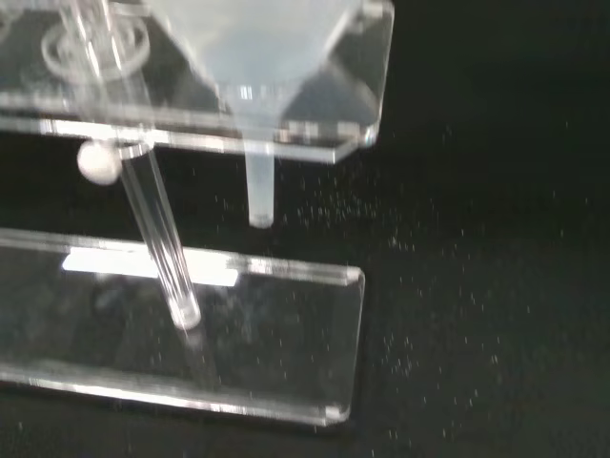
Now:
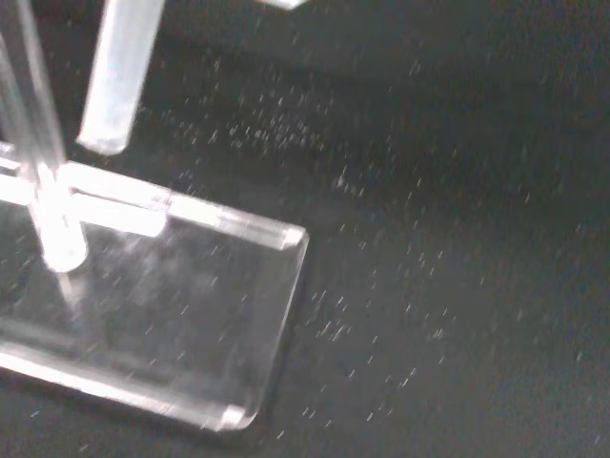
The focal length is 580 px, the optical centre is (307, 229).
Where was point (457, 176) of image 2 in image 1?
[497, 222]
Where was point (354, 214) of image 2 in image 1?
[410, 268]
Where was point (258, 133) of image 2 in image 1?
[320, 210]
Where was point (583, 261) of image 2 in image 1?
out of view
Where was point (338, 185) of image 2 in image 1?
[393, 244]
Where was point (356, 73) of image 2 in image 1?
[398, 143]
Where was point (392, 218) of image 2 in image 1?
[443, 267]
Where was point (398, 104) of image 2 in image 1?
[438, 165]
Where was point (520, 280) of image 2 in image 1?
[563, 307]
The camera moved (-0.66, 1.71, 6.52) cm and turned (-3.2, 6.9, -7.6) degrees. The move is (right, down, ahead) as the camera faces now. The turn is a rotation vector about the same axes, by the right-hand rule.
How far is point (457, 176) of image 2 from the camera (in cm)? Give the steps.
Match in image 1: (497, 222)
Lens distortion: small
With the camera's turn undone = (497, 222) rotated by (3.2, -6.9, 7.6) degrees = (424, 210)
Shift in y = 210 - 176 = 34 px
Pixels from centre = 210 - 229 = -19 px
Depth = (focal length · move down - pixels from centre · move ahead) / shift = (580 · 1.71 - (-19) · 6.52) / 34 = (991.8 - (-123.88)) / 34 = 1115.68 / 34 = 32.8 cm
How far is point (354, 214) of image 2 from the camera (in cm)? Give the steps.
Match in image 1: (410, 268)
Lens distortion: small
With the camera's turn undone = (410, 268) rotated by (3.2, -6.9, 7.6) degrees = (335, 244)
Shift in y = 244 - 214 = 30 px
Pixels from centre = 244 - 229 = 15 px
Depth = (focal length · move down - pixels from centre · move ahead) / shift = (580 · 1.71 - 15 · 6.52) / 30 = (991.8 - 97.8) / 30 = 894 / 30 = 29.8 cm
